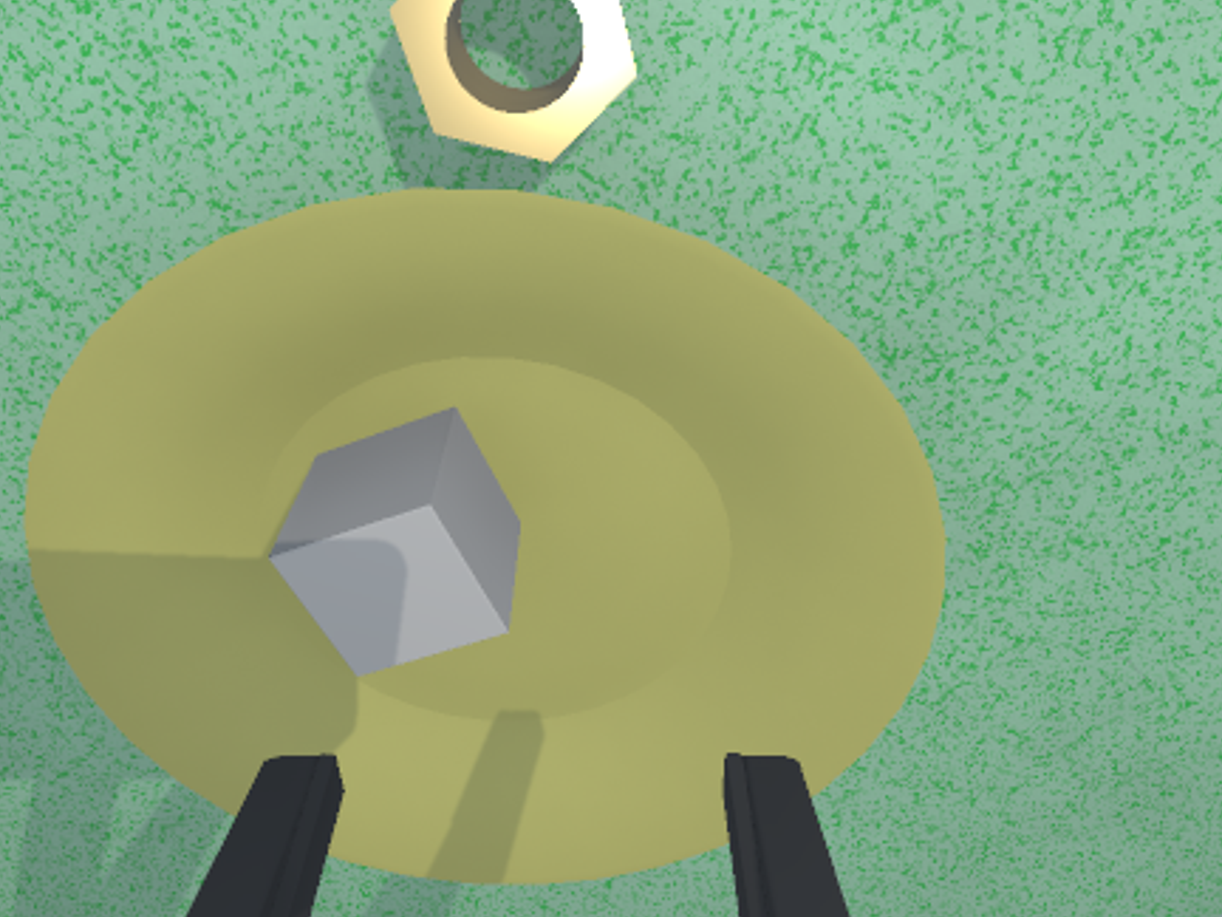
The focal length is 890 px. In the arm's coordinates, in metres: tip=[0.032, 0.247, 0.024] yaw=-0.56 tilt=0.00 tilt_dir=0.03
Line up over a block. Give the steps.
Block: at (403, 544)
Spot straight below the gripper: (554, 436)
Error right in the picture: about -0.024 m
Error up in the picture: about -0.001 m
Picture right, in the arm's axes = (cos(yaw), sin(yaw)) = (cos(-0.56), sin(-0.56)) = (0.847, -0.531)
Picture up, in the arm's axes = (-sin(yaw), cos(yaw)) = (0.531, 0.847)
Move = error right * picture right + error up * picture up = -0.024 * (0.847, -0.531) + (-0.001) * (0.531, 0.847) = (-0.021, 0.012) m
Target = tip + move = (0.032, 0.247) + (-0.021, 0.012) = (0.011, 0.259) m
Length of the move = sqrt((-0.021)^2 + 0.012^2) = 0.024 m
Lined up already (within 0.02 m)? 0.024 >= 0.02, so no
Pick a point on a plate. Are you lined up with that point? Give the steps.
Plate: at (620, 462)
Spot straight below the gripper: (554, 436)
Error right in the picture: about 0.014 m
Error up in the picture: about -0.007 m
Picture right, in the arm's axes = (cos(yaw), sin(yaw)) = (cos(-0.56), sin(-0.56)) = (0.847, -0.531)
Picture up, in the arm's axes = (-sin(yaw), cos(yaw)) = (0.531, 0.847)
Move = error right * picture right + error up * picture up = 0.014 * (0.847, -0.531) + (-0.007) * (0.531, 0.847) = (0.008, -0.013) m
Target = tip + move = (0.032, 0.247) + (0.008, -0.013) = (0.040, 0.234) m
Length of the move = sqrt(0.008^2 + (-0.013)^2) = 0.015 m
Lined up (within 0.02 m)? 0.015 < 0.02, so yes
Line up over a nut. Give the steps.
Nut: at (465, 83)
Spot straight below the gripper: (554, 436)
Error right in the picture: about -0.010 m
Error up in the picture: about 0.071 m
Picture right, in the arm's axes = (cos(yaw), sin(yaw)) = (cos(-0.56), sin(-0.56)) = (0.847, -0.531)
Picture up, in the arm's axes = (-sin(yaw), cos(yaw)) = (0.531, 0.847)
Move = error right * picture right + error up * picture up = -0.010 * (0.847, -0.531) + 0.071 * (0.531, 0.847) = (0.029, 0.065) m
Target = tip + move = (0.032, 0.247) + (0.029, 0.065) = (0.061, 0.312) m
Length of the move = sqrt(0.029^2 + 0.065^2) = 0.071 m
Lined up already (within 0.02 m)? 0.071 >= 0.02, so no
